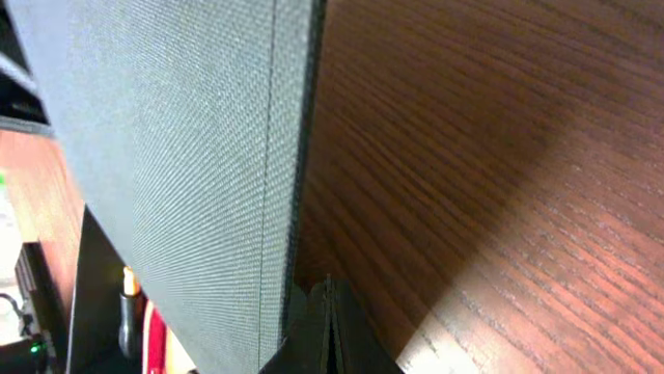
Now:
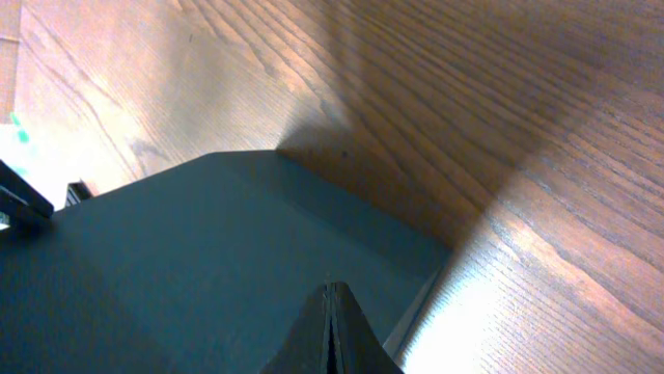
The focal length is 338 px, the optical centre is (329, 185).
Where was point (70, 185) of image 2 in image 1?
[24, 245]
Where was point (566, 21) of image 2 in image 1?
[602, 163]
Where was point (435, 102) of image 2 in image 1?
[419, 238]
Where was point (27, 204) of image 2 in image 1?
moved
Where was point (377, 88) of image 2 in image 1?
[349, 206]
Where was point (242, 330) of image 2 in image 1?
out of view
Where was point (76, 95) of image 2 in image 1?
[50, 149]
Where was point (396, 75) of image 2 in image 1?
[374, 194]
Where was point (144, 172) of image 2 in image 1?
hidden
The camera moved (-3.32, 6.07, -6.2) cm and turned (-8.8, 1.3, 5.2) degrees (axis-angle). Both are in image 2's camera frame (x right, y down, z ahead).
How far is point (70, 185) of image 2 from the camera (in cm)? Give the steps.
Same point in image 1: (24, 245)
Lens distortion: small
With the camera's turn undone = (24, 245) rotated by (8.8, -1.3, -5.2) degrees = (21, 221)
Parallax in x = 21 − 70 = -49 px
Pixels from centre = 21 − 329 = -308 px
Depth = (focal length × move right − pixels from centre × move ahead) / parallax = (338 × (-3.32) − (-308) × (-6.2)) / (-49) = (-1122.16 − 1909.6) / (-49) = -3031.76 / (-49) = 61.9 cm
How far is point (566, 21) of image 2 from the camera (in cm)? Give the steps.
Same point in image 1: (602, 163)
Lens distortion: small
With the camera's turn undone = (602, 163) rotated by (8.8, -1.3, -5.2) degrees = (591, 86)
Parallax in y = 86 − 21 = 65 px
Pixels from centre = 86 − 185 = -99 px
Depth = (focal length × move down − pixels from centre × move ahead) / parallax = (338 × 6.07 − (-99) × (-6.2)) / 65 = (2051.66 − 613.8) / 65 = 1437.86 / 65 = 22.1 cm
